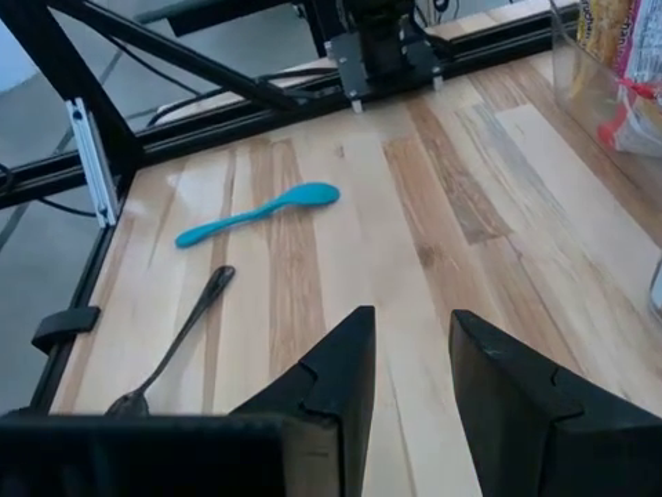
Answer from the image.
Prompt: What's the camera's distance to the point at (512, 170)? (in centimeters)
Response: Maybe 42.2 centimeters.

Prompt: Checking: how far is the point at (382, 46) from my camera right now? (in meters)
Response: About 0.546 meters.

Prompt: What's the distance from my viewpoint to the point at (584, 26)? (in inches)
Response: 17.1 inches from the camera.

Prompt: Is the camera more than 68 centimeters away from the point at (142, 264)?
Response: nope

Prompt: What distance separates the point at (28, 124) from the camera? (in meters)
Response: It's roughly 3.398 meters from the lens.

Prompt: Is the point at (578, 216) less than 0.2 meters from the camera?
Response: nope

